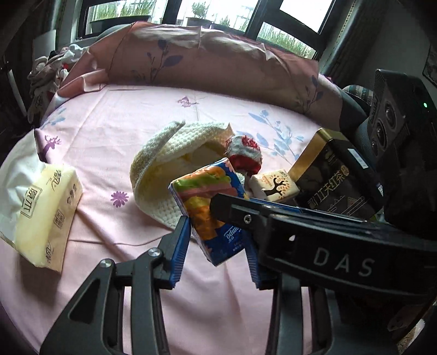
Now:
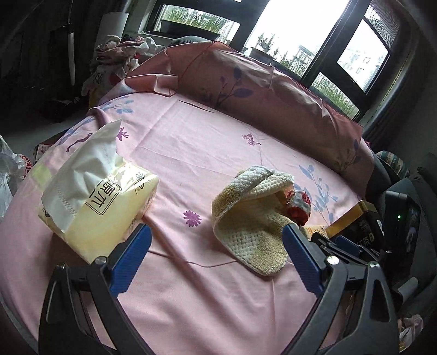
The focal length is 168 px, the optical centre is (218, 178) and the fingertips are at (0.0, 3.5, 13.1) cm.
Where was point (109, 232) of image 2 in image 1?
[38, 230]
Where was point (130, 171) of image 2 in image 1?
[50, 172]
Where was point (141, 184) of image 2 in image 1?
[57, 180]
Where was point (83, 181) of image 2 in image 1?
[16, 195]
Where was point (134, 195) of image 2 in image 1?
[52, 192]
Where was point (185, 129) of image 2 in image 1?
[113, 115]
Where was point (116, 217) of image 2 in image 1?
[41, 216]
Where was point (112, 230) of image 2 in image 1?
[39, 227]
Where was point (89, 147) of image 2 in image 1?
[13, 165]
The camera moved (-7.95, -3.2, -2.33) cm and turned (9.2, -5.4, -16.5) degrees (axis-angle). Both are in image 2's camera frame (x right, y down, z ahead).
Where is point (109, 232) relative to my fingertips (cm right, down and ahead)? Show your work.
Same point in image 1: (38, 230)
Lens distortion: too large to triangulate
Depth ≈ 11.4 cm
Right of the camera ≈ -9.2 cm
Down from the camera ≈ 4.5 cm
Offset = (right, down, depth) − fingertips = (-9.2, 4.5, 11.4) − (0.0, 3.5, 13.1) = (-9.2, 1.0, -1.7) cm
Is that point where the fingertips would close? no
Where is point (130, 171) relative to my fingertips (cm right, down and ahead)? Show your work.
Same point in image 1: (50, 172)
Lens distortion: too large to triangulate
Depth ≈ 16.1 cm
Right of the camera ≈ -9.4 cm
Down from the camera ≈ -0.8 cm
Offset = (right, down, depth) − fingertips = (-9.4, -0.8, 16.1) − (0.0, 3.5, 13.1) = (-9.4, -4.3, 3.0) cm
Is that point where the fingertips would close? no
